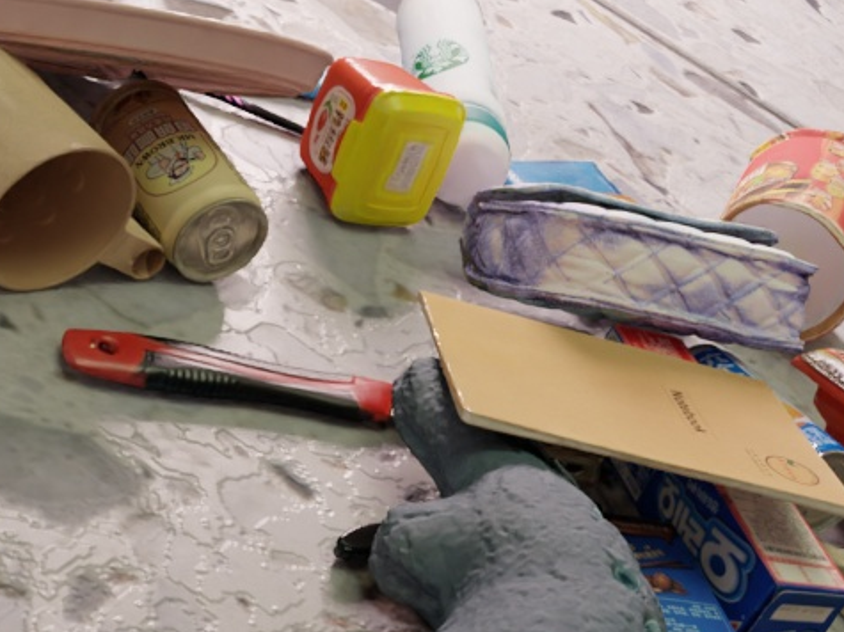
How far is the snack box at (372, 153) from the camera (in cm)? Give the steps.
Edge pixels: (404, 69), (343, 223)
Physical size ≈ 10.3 cm
Size in the image = √((404 − 343)² + (223 − 69)²) = 166 px
Focal length ≈ 1630 px
Depth = focal length × physical size / size in the image = 1630 × 10.3 / 166 = 101.1 cm
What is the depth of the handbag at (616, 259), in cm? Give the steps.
Edge pixels: (462, 230), (807, 300)
Physical size ≈ 21.1 cm
Size in the image = √((807 − 462)² + (300 − 230)²) = 352 px
Depth = focal length × physical size / size in the image = 1630 × 21.1 / 352 = 97.7 cm
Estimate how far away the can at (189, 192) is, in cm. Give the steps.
Edge pixels: (114, 88), (240, 268)
Physical size ≈ 12.0 cm
Size in the image = √((240 − 114)² + (268 − 88)²) = 220 px
Depth = focal length × physical size / size in the image = 1630 × 12.0 / 220 = 88.9 cm
